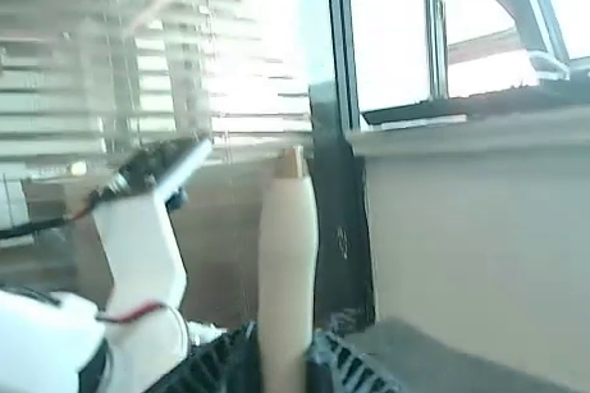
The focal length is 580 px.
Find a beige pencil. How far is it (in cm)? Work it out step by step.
Position in the image: (282, 307)
Edges: (259, 341), (310, 344)
Span in the image = √((310 − 259)² + (344 − 341)²) = 51 px
Physical span ≈ 1.1 cm
Distance = focal length × physical span / span in the image = 580 × 1.1 / 51 = 12.5 cm
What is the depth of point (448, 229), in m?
0.734
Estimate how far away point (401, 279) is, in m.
0.832
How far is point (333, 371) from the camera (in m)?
0.112
